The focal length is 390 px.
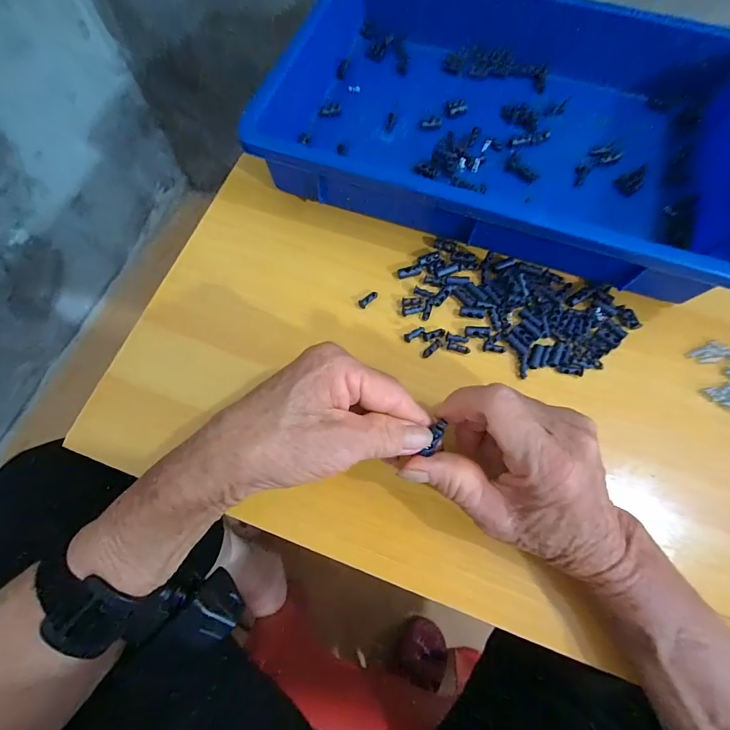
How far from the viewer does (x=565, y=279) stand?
305 mm

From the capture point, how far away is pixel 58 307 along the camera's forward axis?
0.777 metres

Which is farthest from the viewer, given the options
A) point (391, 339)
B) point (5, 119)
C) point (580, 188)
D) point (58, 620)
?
point (5, 119)

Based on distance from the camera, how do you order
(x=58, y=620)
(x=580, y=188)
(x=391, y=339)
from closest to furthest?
(x=58, y=620)
(x=391, y=339)
(x=580, y=188)

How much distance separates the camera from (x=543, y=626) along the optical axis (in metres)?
0.231

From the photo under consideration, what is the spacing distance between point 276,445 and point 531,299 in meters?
0.223

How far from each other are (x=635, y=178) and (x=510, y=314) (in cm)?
17.5

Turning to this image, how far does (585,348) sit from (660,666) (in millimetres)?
187

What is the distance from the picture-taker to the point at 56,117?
0.633 meters

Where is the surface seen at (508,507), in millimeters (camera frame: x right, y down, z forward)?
(74, 73, 200)

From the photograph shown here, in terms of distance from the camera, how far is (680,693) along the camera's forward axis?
7.46 inches

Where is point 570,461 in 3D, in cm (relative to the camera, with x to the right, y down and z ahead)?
(9.5, 4.4, 17.9)

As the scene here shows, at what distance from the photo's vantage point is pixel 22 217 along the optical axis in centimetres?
65.0

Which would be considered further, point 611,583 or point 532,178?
point 532,178

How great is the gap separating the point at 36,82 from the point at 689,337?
35.43 inches

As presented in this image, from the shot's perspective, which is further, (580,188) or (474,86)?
(474,86)

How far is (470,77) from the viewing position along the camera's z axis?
0.371 meters

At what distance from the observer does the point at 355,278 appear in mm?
308

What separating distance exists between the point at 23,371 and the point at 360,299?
80.6cm

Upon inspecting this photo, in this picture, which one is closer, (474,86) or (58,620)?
(58,620)

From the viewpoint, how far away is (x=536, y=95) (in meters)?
0.366

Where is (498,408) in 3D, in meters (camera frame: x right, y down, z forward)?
(0.065, 0.021, 0.188)

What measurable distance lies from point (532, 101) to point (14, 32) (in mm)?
707
